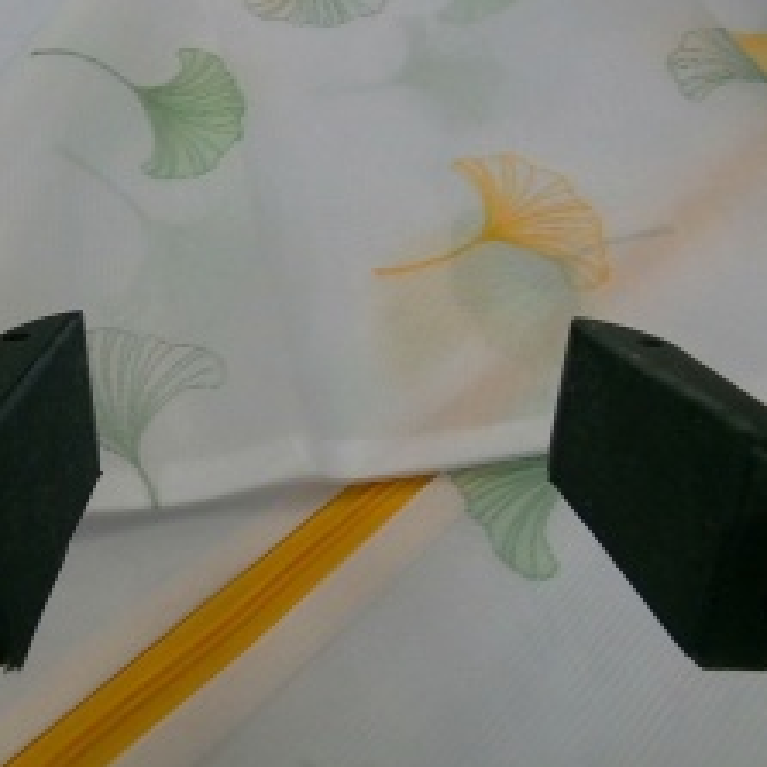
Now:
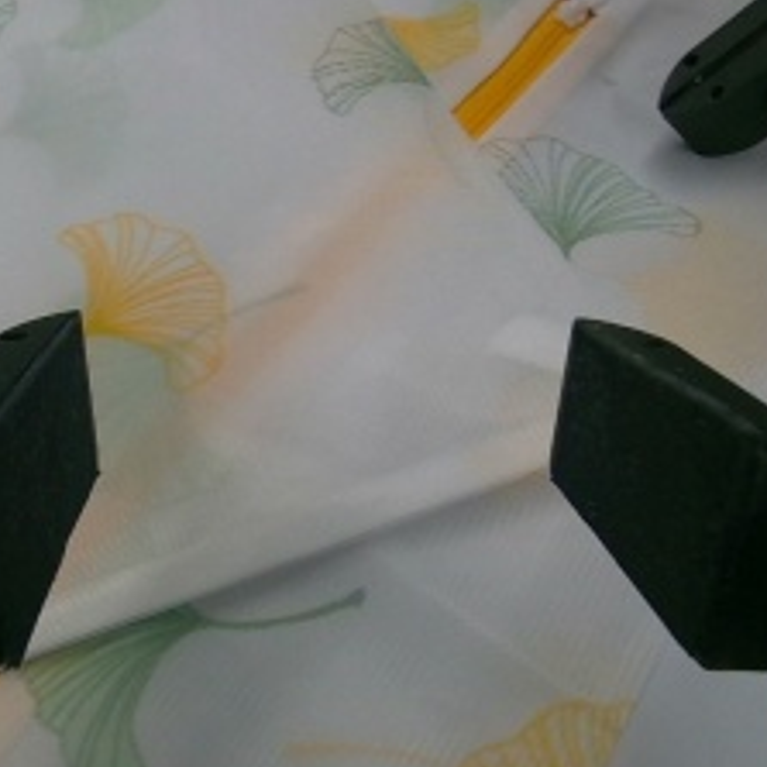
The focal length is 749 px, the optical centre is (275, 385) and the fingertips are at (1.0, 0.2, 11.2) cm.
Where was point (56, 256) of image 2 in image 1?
[452, 179]
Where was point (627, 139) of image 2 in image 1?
out of view
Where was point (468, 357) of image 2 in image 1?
out of view
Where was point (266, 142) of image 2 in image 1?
[629, 114]
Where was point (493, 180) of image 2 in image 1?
out of view
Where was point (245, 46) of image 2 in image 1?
[604, 37]
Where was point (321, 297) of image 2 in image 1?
[687, 239]
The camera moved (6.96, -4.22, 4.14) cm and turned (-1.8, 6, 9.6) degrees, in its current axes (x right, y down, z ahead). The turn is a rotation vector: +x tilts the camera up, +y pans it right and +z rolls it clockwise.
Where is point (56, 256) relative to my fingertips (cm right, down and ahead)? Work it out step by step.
In image 1: (452, 179)
Lens distortion: small
Without the rotation = (452, 179) rotated by (1.8, -6, -9.6) degrees = (334, 137)
Disparity in x = 334 - 56 = 278 px
Pixels from centre = 334 - 275 = 59 px
Depth = (focal length · move right - pixels from centre · move ahead) / disparity = (749 · 6.96 - 59 · 4.14) / 278 = (5213.04 - 244.26) / 278 = 4968.78 / 278 = 17.9 cm
Right of the camera = (x - centre x) · depth / focal length = (56 - 275) · 17.9 / 749 = -5.2 cm
Down from the camera = (y - centre y) · depth / focal length = (256 - 385) · 17.9 / 749 = -3.1 cm
Offset = (right, down, depth) - fingertips = (-5.2, -3.1, 17.9) - (1.0, 0.2, 11.2) = (-6.2, -3.3, 6.7) cm
Between the fingers? no
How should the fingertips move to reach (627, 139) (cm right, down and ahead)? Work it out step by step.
In image 1: out of view, so can't triangulate
Depth by eye ≈ 18.8 cm
Right of the camera = (x - centre x) · depth / focal length = (627 - 275) · 18.8 / 749 = 8.8 cm
Down from the camera = (y - centre y) · depth / focal length = (139 - 385) · 18.8 / 749 = -6.2 cm
Offset = (right, down, depth) - fingertips = (8.8, -6.2, 18.8) - (1.0, 0.2, 11.2) = (7.8, -6.4, 7.6) cm
Between the fingers? no
